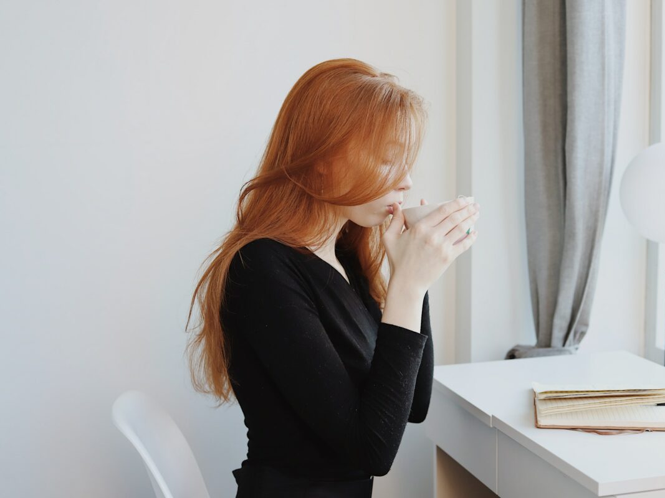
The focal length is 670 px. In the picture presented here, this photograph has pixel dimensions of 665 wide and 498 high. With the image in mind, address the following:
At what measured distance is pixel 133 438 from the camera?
44.8 inches

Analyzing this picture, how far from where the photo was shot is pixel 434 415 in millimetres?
1468

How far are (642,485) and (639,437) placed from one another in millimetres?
172

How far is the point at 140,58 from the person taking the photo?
64.1 inches

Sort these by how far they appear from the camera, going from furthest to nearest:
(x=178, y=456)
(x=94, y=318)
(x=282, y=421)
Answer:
1. (x=94, y=318)
2. (x=178, y=456)
3. (x=282, y=421)

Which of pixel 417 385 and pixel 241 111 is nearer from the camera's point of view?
pixel 417 385

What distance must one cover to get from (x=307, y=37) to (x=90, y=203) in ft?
2.28

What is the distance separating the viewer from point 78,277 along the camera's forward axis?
164 cm

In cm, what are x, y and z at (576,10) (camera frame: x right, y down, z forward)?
(60, -59, 164)

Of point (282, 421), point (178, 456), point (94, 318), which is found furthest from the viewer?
point (94, 318)

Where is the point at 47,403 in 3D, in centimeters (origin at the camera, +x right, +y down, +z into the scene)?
(-70, 38, 164)

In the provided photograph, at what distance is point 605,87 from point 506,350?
75 centimetres

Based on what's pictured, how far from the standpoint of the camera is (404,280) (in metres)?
1.03

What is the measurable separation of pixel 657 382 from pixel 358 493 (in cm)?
71

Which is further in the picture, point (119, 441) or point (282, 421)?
point (119, 441)

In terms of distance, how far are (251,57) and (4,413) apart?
107cm

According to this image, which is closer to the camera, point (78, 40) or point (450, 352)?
point (78, 40)

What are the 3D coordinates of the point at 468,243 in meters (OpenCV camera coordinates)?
(0.22, -0.01, 1.08)

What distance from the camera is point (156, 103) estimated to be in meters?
1.65

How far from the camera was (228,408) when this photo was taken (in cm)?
176

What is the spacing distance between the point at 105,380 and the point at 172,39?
865 millimetres

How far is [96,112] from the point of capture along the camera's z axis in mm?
1618

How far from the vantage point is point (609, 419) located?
1.12m
